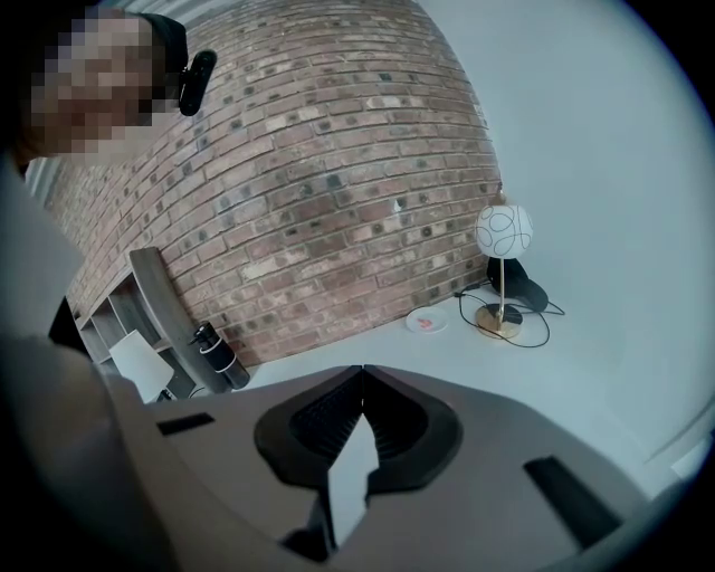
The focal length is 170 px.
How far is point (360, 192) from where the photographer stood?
47.9 centimetres

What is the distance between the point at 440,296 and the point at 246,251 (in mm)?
718

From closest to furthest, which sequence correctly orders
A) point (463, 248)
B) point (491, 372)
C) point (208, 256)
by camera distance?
point (491, 372)
point (208, 256)
point (463, 248)

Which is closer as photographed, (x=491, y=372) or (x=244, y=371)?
(x=491, y=372)

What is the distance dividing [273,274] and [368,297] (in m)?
0.324

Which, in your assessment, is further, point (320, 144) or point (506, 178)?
point (506, 178)

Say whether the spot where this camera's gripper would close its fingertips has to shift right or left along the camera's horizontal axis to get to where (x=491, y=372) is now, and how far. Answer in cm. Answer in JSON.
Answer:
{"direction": "right", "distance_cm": 31.4}

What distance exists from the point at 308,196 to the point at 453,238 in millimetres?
523

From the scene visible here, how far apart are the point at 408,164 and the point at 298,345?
0.739 meters

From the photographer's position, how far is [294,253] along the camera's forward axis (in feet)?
1.613

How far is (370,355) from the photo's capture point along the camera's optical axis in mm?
507

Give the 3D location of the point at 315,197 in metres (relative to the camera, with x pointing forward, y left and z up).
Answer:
(0.456, 0.140, 0.249)

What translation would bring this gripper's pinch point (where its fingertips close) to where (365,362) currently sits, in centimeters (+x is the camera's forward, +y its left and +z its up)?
(37.9, -1.4, -19.2)

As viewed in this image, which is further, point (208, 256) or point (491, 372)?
point (208, 256)

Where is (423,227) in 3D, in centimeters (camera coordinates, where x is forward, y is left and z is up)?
(55.2, -20.8, 18.9)

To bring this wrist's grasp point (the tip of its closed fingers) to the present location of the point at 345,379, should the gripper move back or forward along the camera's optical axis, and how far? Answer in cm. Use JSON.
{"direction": "back", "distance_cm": 2.4}

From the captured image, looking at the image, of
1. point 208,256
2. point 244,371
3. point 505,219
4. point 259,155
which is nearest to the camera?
point 505,219

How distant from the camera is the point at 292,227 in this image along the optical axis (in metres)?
0.468

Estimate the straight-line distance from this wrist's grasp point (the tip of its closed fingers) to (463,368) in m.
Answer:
0.401

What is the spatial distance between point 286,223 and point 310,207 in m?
0.085

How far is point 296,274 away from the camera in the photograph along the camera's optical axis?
0.512m

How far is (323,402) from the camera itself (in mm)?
63

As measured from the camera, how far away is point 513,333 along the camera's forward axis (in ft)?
1.266

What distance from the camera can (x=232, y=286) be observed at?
1.565 ft

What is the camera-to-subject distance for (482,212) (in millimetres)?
313

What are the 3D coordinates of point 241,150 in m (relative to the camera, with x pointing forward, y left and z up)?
(0.362, 0.362, 0.392)

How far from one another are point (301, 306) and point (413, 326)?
0.390m
